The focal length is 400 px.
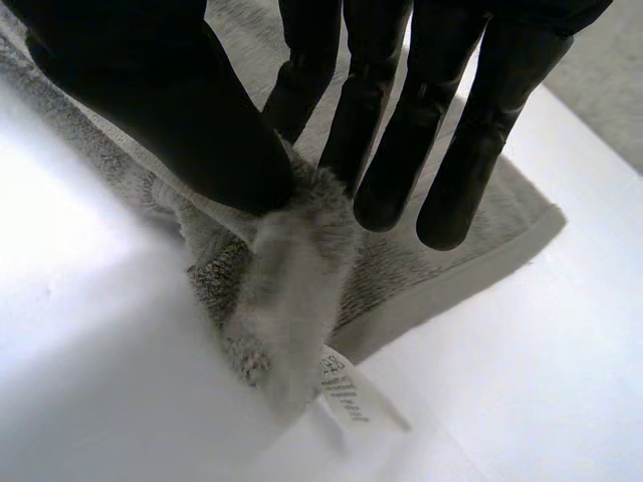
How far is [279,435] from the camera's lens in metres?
0.150

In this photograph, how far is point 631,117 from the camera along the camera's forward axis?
0.521m

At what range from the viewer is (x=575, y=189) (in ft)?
1.272

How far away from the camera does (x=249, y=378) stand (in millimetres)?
152

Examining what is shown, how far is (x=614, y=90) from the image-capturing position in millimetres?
523

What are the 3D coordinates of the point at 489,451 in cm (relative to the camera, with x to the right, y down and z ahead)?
(8.0, 10.0, 18.3)

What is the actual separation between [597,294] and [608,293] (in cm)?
1.7

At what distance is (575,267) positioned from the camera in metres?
0.301

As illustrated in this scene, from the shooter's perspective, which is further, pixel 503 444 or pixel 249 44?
pixel 249 44

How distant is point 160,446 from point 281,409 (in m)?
0.045

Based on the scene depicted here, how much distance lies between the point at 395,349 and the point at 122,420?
0.119 m

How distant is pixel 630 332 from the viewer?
0.287 m

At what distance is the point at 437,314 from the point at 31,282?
0.185m

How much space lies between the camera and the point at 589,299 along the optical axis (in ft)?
0.935

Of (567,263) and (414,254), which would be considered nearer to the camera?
(414,254)

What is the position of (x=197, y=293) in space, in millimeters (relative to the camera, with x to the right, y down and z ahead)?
(-48, 22, 159)

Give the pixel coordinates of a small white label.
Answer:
(347, 393)

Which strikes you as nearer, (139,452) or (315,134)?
(139,452)
